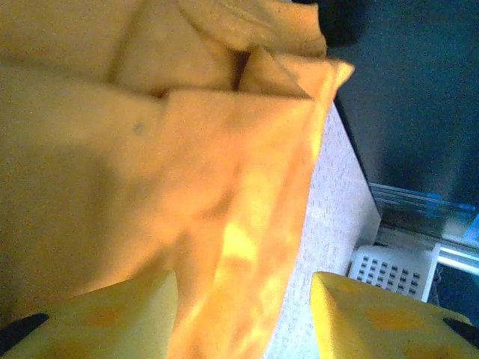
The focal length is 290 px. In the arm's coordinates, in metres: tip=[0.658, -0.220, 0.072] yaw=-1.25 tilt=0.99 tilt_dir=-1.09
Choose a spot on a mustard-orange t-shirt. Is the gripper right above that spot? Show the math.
Mustard-orange t-shirt: pixel (233, 247)
Spot straight below the gripper: (151, 243)
Error right in the picture: about 0.039 m
Error up in the picture: about -0.018 m
Picture right, in the arm's axes = (cos(yaw), sin(yaw)) = (cos(-1.25), sin(-1.25)) = (0.315, -0.949)
Picture up, in the arm's axes = (-sin(yaw), cos(yaw)) = (0.949, 0.315)
Move = error right * picture right + error up * picture up = 0.039 * (0.315, -0.949) + (-0.018) * (0.949, 0.315) = (-0.005, -0.043) m
Target = tip + move = (0.658, -0.220) + (-0.005, -0.043) = (0.653, -0.263) m
Distance to move = sqrt((-0.005)^2 + (-0.043)^2) = 0.043 m
Lined up (within 0.02 m)? 0.043 >= 0.02, so no
